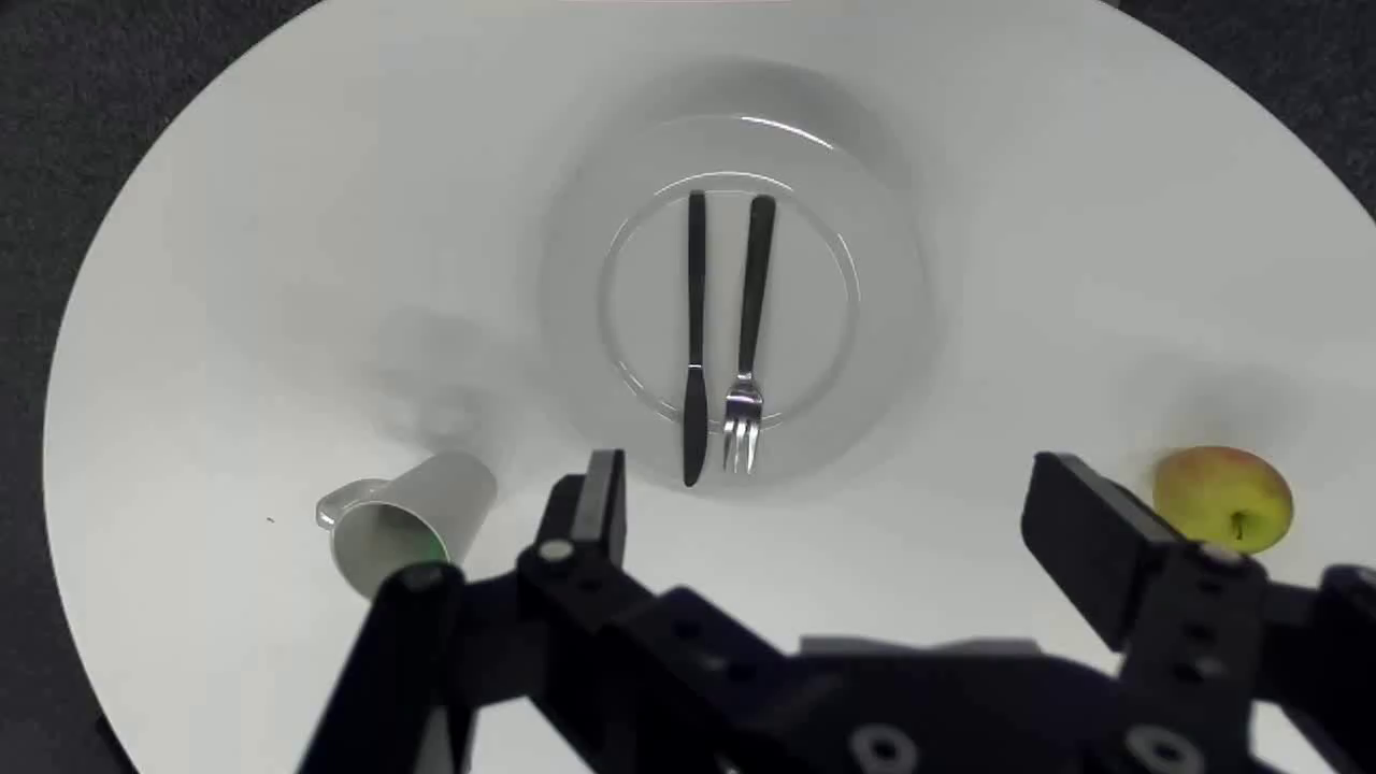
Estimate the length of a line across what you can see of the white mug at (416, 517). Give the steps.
Physical span ≈ 12.4 cm
Opposite edges: (331, 552), (496, 486)
Apparent span = sqrt((496 - 331)^2 + (552 - 486)^2) = 178 px
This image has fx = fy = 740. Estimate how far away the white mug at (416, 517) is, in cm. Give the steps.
Distance from the camera = focal length * physical span / apparent span = 740 * 12.4 / 178 = 51.6 cm
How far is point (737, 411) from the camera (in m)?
0.52
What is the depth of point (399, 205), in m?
0.53
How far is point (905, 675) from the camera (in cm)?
8.2
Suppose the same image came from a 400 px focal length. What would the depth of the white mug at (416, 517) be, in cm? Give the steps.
Distance from the camera = focal length * physical span / apparent span = 400 * 12.4 / 178 = 27.9 cm
